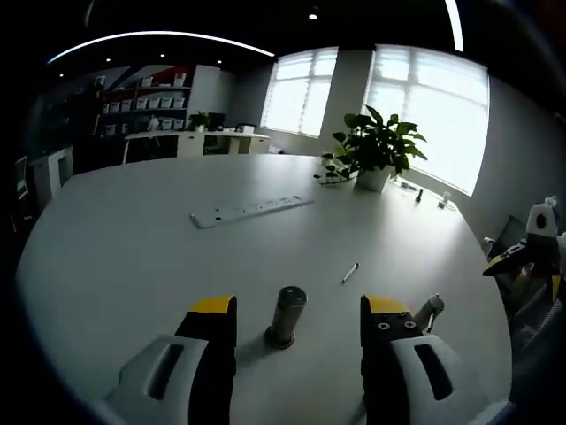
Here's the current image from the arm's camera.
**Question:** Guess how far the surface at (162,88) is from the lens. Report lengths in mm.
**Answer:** Approximately 2964 mm.

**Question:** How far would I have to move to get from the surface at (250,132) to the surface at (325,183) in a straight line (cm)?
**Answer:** Approximately 342 cm.

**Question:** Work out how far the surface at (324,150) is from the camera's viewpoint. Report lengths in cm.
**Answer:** Approximately 286 cm.

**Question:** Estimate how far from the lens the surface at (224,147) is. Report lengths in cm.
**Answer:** Approximately 374 cm.

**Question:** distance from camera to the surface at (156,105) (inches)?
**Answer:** Approximately 124 in.

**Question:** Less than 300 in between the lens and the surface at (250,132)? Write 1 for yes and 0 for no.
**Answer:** 1

